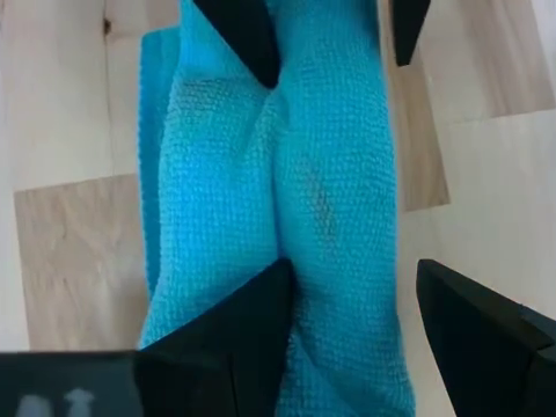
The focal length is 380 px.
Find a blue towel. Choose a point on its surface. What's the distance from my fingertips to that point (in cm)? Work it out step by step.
Where the fingertips would meet: at (352, 278), depth: about 11.0 cm
Blue towel: at (265, 162), depth: about 10.7 cm
Forward = object depth - fingertip depth = 10.7 - 11.0 = -0.3 cm
Right of the fingertips: about -2.5 cm
Down from the fingertips: about -3.3 cm
Total distance = sqrt(forward^2 + right^2 + down^2) = sqrt((-0.3)^2 + (-2.5)^2 + (-3.3)^2) = 4.2 cm
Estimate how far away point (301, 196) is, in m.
0.104
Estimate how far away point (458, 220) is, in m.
0.117
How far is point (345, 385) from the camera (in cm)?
10.1
